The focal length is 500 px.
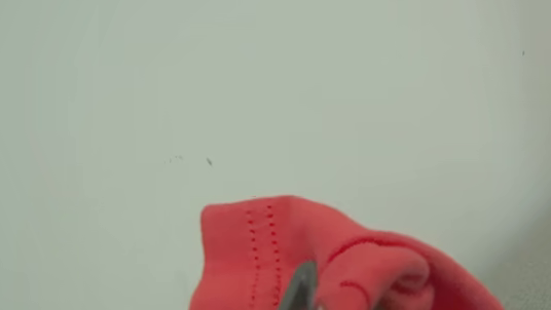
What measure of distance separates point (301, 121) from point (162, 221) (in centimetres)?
21.1

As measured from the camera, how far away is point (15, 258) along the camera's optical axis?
48.6 centimetres

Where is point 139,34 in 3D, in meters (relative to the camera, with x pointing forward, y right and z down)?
(0.545, -0.134, -0.118)

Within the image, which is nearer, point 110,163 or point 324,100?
point 110,163

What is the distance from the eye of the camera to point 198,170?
576 millimetres

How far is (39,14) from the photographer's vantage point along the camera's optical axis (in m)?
0.502

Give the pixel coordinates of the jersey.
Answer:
[239,301]

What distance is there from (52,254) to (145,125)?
0.527 ft

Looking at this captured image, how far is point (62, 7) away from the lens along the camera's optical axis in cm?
51.1

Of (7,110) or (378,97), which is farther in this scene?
(378,97)

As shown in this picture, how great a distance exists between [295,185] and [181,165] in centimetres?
14.9

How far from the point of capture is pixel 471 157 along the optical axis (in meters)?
0.793

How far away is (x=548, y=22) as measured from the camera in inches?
34.32

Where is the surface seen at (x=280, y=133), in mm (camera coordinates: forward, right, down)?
(625, 8, -25)

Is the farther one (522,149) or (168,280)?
(522,149)

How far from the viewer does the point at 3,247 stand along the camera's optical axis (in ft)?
1.579

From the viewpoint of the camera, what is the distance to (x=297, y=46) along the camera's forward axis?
63.4 centimetres

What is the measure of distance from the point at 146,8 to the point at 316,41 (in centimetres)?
20.5
